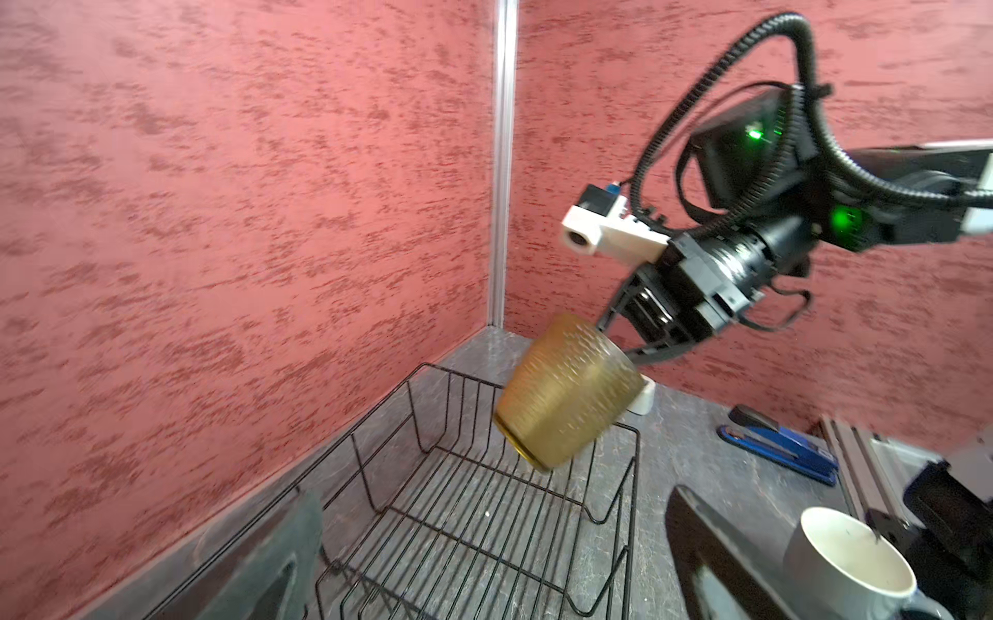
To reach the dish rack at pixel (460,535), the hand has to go left.
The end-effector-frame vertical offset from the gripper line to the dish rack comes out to 34.8 centimeters down.
